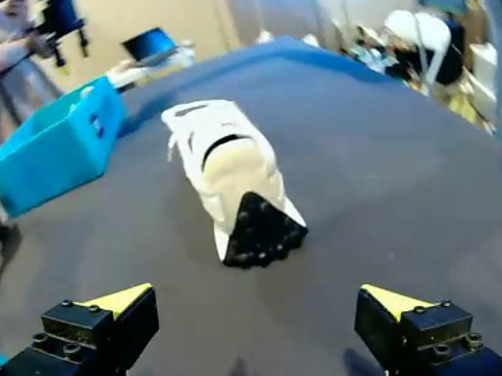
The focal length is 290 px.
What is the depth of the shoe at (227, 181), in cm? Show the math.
Actual span ~ 7.4 cm
Endpoints: (198, 196), (276, 158)
Apparent span = sqrt((276 - 198)**2 + (196 - 158)**2) = 87 px
Distance = focal length * actual span / apparent span = 290 * 7.4 / 87 = 24.7 cm
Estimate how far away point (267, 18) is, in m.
2.024
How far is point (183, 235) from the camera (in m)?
0.331
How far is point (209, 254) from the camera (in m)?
0.299
